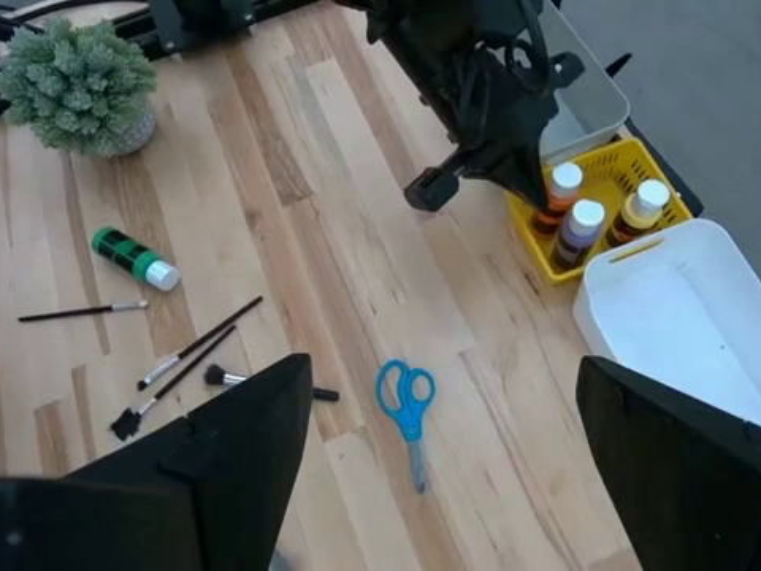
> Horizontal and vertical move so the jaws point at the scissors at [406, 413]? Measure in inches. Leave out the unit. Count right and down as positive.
(-0.2, +9.0)
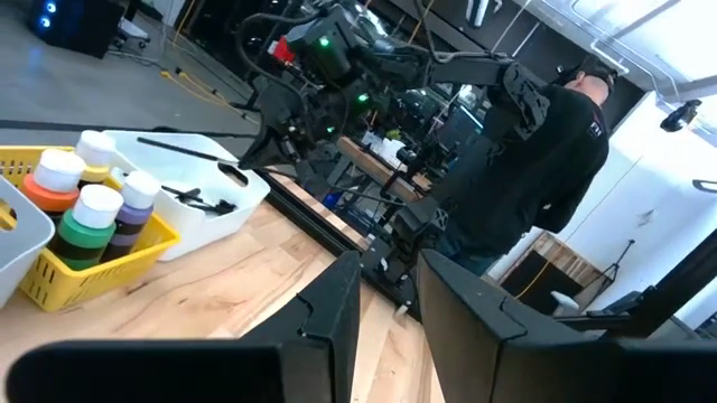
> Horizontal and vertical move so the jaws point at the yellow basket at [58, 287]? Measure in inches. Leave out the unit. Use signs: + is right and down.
(-9.0, +3.5)
